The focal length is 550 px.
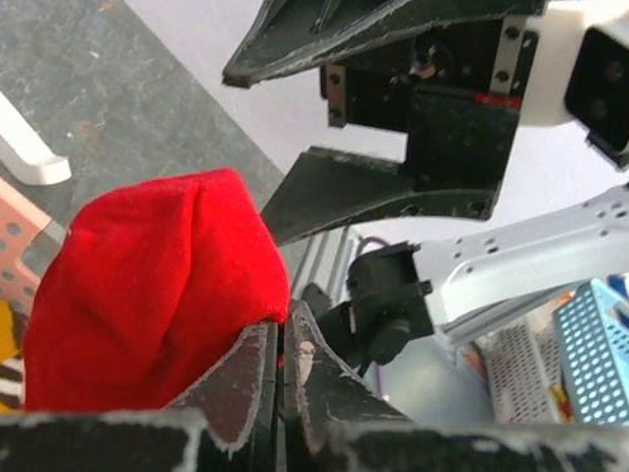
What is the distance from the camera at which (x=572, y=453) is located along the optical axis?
0.106 ft

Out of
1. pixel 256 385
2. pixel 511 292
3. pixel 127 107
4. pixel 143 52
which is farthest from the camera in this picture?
pixel 143 52

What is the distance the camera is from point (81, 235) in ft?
0.489

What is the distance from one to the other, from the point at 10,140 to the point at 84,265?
12.37 inches

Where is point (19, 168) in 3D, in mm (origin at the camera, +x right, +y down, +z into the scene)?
(-222, -51, 400)

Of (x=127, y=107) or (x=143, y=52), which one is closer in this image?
(x=127, y=107)

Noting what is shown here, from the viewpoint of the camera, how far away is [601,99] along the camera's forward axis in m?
0.234

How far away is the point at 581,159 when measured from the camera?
744mm

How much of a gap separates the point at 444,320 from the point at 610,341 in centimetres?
36.7

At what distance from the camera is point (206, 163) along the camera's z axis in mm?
628

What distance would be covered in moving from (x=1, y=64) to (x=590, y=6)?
1.480ft

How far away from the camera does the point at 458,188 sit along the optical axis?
0.272 meters

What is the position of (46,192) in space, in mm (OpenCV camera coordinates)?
(-212, -35, 422)

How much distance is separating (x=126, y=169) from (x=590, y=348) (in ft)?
2.070

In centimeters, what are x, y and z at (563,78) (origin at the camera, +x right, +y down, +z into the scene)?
(10.9, -6.9, 24.5)

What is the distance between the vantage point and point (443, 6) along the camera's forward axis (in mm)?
201

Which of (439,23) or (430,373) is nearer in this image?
(439,23)

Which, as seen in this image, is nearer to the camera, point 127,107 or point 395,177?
point 395,177

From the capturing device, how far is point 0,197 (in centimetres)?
28.5

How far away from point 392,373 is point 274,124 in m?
0.372

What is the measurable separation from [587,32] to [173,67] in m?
0.564

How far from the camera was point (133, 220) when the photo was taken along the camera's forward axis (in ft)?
0.494

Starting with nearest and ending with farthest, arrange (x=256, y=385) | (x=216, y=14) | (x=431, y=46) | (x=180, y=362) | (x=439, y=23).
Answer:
(x=256, y=385), (x=180, y=362), (x=439, y=23), (x=431, y=46), (x=216, y=14)
